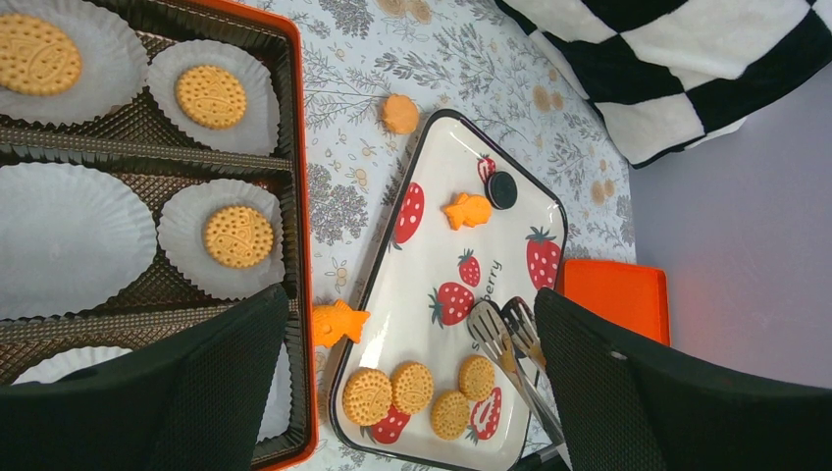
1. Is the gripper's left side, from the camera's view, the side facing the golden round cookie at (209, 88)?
Yes.
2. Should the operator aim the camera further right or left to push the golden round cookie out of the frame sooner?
Right.
